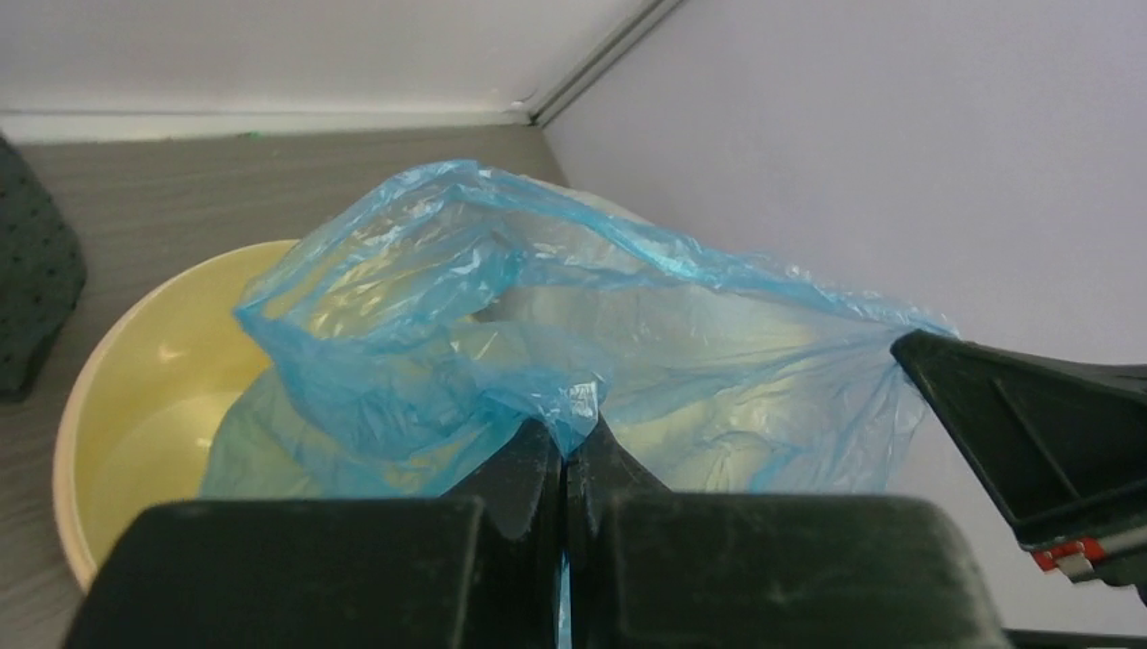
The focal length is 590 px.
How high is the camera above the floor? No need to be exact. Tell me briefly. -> The camera is at 55 centimeters.
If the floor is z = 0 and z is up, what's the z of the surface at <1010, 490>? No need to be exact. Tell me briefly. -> It's 49 centimeters up.
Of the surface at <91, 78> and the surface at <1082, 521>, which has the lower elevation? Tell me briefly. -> It's the surface at <91, 78>.
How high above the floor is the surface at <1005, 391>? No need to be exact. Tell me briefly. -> Its height is 50 centimeters.
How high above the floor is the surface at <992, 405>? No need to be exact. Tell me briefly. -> Its height is 50 centimeters.
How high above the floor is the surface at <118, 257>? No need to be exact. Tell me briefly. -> Its height is 0 centimeters.
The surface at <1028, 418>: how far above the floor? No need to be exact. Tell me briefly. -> Its height is 51 centimeters.
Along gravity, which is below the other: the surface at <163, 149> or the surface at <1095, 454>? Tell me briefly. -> The surface at <163, 149> is lower.
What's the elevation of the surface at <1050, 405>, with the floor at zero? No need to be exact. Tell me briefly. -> It's 51 centimeters up.
